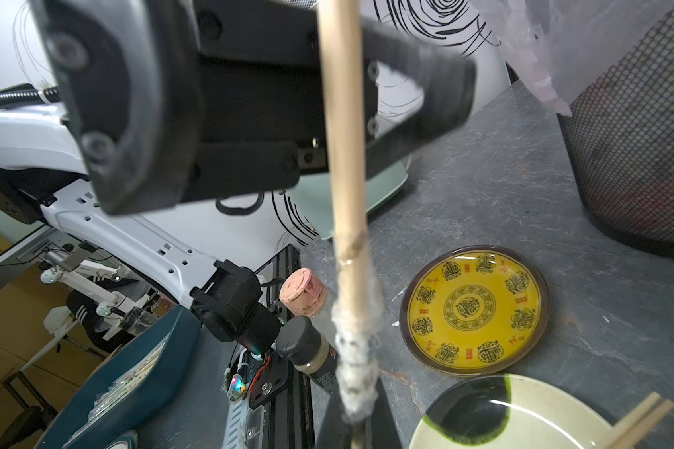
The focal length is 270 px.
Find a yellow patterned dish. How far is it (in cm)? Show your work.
Location: (474, 302)
Edge pixels: (400, 318), (548, 301)
Span in the image = √((548 - 400)² + (318 - 301)²) = 149 px
Physical span ≈ 14.6 cm
Distance = focal length × physical span / span in the image = 270 × 14.6 / 149 = 26.5 cm
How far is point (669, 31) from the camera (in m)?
0.135
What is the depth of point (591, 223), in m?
0.278
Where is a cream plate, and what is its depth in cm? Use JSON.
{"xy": [503, 425], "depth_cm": 20.4}
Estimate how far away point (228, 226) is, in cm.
68.2
